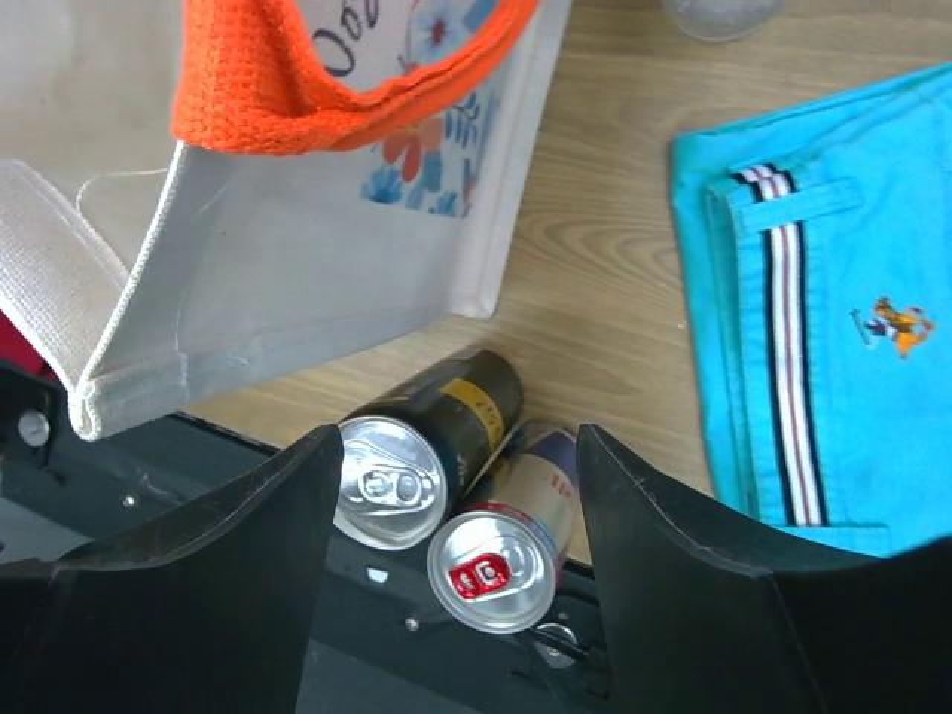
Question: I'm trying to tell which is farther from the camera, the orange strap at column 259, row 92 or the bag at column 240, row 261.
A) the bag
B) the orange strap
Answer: A)

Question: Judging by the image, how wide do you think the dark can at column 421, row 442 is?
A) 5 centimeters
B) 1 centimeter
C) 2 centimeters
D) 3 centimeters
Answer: A)

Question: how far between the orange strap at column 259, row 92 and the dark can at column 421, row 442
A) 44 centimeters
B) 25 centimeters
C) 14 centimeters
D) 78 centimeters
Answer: C)

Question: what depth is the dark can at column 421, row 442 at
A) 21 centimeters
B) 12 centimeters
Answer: A)

